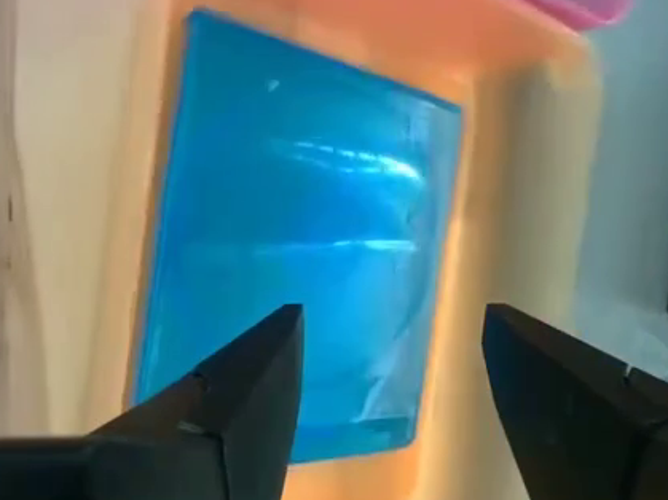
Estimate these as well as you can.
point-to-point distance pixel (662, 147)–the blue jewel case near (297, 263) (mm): 2266
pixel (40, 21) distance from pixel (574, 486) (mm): 191
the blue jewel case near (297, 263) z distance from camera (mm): 221
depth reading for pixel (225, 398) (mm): 67
